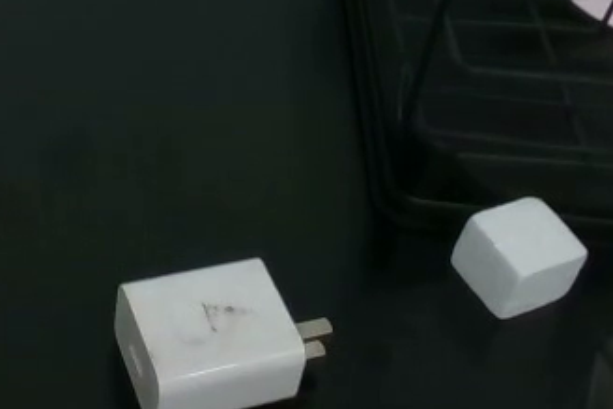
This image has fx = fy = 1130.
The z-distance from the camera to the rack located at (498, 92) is 21.0in.
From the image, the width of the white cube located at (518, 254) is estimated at 1.8in.
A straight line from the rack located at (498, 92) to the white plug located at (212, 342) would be 8.9in long.
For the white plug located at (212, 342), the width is 2.3in.
